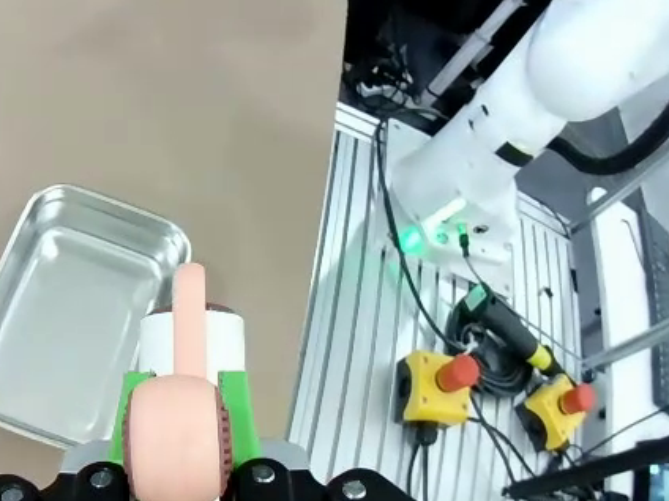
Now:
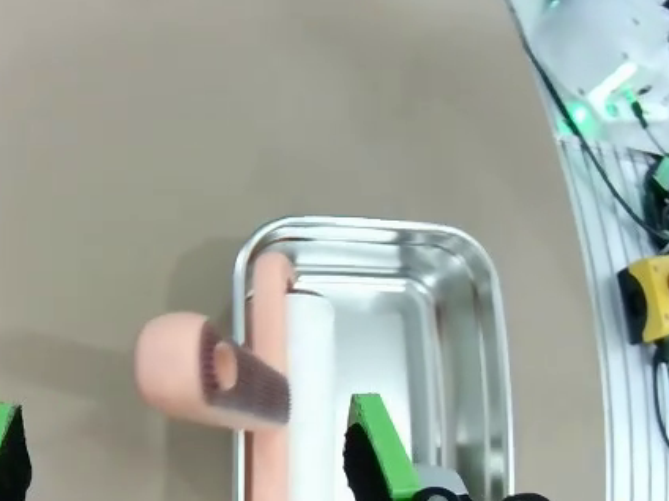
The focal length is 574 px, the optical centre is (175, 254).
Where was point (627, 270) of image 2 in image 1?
[404, 359]
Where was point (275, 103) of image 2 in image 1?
[116, 138]
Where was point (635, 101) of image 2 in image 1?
[463, 234]
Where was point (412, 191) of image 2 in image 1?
[183, 215]
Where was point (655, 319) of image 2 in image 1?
[414, 400]
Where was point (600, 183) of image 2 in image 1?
[407, 291]
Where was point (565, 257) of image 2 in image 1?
[291, 293]
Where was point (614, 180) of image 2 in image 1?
[425, 293]
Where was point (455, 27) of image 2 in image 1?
[276, 126]
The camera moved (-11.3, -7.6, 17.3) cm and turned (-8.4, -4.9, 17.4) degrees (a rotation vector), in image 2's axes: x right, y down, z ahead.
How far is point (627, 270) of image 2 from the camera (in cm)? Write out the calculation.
In image 1: (404, 359)
Lens distortion: too large to triangulate
Estimated depth ≈ 44.9 cm
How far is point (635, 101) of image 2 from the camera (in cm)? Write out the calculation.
In image 1: (463, 234)
Lens distortion: too large to triangulate
Estimated depth ≈ 48.4 cm
